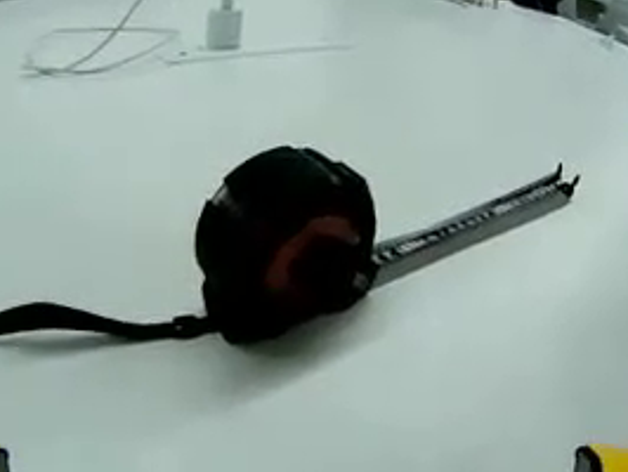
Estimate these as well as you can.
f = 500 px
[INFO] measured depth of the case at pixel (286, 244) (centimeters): 20.4
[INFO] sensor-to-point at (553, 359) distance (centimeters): 25.3
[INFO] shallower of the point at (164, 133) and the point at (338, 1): point at (164, 133)
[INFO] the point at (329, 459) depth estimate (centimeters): 19.3
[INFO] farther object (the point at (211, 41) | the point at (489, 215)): point at (211, 41)
